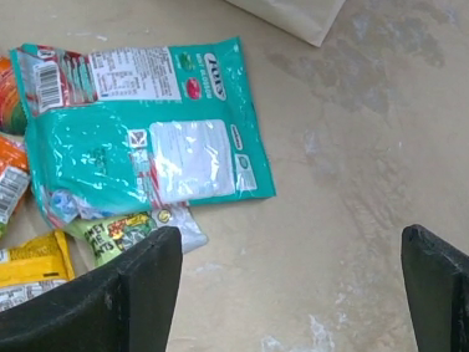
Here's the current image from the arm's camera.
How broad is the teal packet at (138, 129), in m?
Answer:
Looks like 0.168 m.
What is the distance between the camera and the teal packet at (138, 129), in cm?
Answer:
The depth is 34.7 cm.
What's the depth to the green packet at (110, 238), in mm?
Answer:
Around 339 mm.
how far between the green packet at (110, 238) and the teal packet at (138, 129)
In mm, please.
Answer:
Around 78 mm, point to point.
